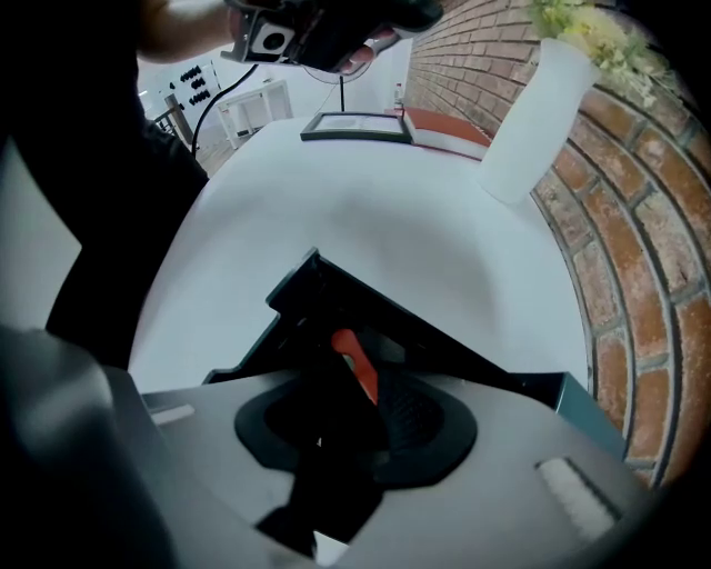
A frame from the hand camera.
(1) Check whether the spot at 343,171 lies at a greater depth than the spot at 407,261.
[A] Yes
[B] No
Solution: [A]
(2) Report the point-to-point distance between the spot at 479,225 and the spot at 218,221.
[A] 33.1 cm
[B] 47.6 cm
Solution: [A]
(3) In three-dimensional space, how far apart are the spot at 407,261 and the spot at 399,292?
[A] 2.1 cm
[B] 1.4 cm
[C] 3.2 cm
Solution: [C]
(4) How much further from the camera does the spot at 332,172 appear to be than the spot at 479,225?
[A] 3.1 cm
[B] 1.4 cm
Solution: [A]
